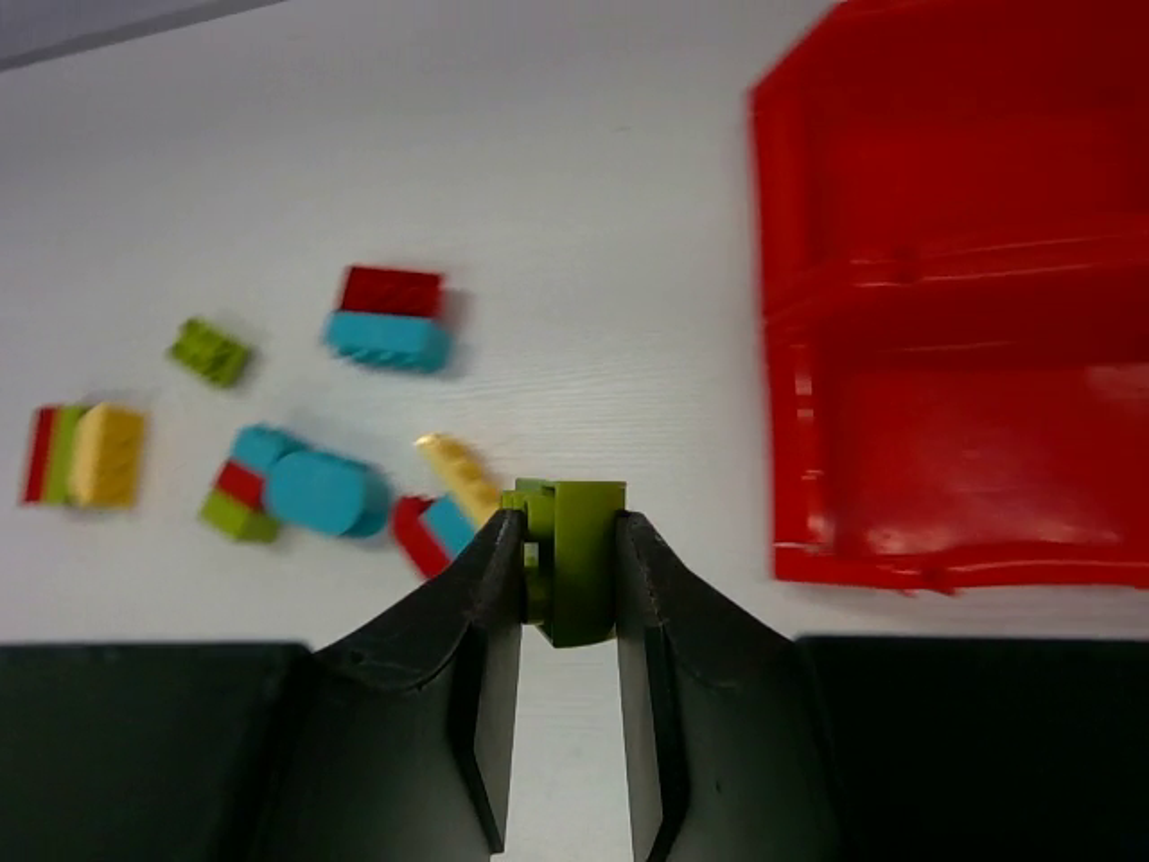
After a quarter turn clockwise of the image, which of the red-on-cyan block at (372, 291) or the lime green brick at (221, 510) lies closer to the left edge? The lime green brick
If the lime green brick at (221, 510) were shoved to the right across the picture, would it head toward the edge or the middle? The middle
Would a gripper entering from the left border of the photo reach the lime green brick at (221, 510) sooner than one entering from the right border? Yes
